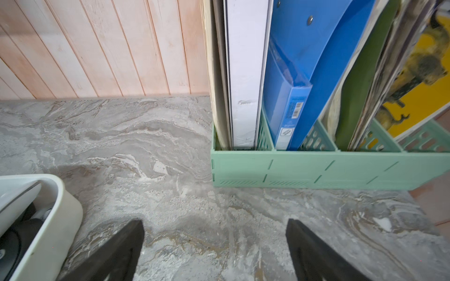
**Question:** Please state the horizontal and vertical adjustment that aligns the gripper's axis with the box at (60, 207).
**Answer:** Left 0.196 m; down 0.073 m

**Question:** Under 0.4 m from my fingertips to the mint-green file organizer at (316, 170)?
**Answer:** Yes

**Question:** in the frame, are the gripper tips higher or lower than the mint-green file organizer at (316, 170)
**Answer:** Lower

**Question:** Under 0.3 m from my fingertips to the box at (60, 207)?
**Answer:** Yes

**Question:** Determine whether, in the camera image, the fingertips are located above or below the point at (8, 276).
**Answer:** Above

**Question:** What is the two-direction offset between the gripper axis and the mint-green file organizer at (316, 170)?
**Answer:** Right 0.143 m; down 0.051 m

